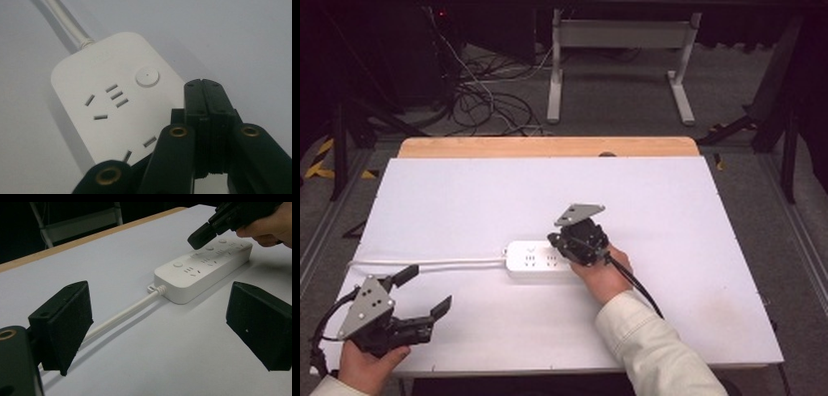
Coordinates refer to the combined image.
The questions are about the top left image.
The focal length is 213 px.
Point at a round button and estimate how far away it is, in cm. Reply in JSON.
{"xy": [147, 75], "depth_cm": 13.5}
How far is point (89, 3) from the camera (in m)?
0.218
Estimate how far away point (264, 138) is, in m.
0.065
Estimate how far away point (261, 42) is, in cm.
20.0
